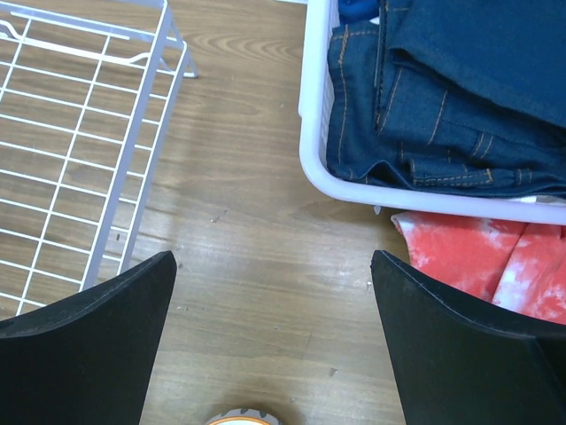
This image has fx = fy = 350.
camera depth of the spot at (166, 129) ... 0.374 m
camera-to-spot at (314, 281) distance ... 0.343 m
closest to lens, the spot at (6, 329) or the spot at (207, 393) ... the spot at (6, 329)
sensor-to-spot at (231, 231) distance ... 0.355 m
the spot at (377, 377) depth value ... 0.326 m
